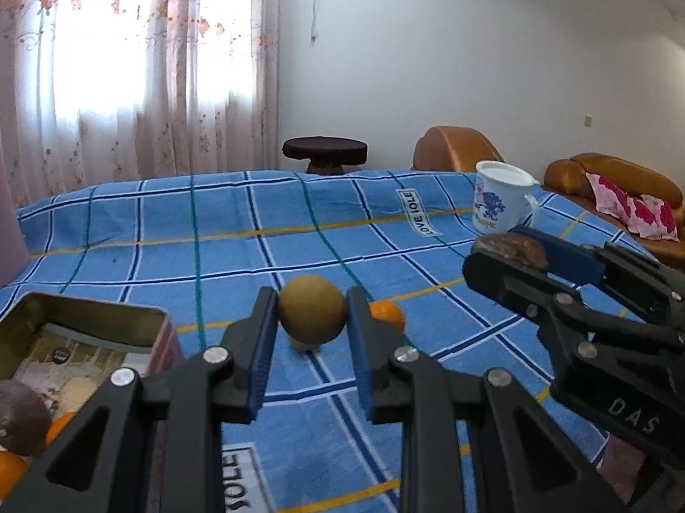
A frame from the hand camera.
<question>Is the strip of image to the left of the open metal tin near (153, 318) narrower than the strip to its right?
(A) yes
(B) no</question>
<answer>(A)</answer>
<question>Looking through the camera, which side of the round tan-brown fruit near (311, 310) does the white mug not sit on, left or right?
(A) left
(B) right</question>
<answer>(A)</answer>
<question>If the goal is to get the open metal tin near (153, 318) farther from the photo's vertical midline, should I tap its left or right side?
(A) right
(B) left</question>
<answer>(A)</answer>
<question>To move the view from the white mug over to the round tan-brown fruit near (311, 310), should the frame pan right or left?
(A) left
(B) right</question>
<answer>(A)</answer>
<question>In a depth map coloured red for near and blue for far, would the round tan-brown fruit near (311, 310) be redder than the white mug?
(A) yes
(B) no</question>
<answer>(A)</answer>
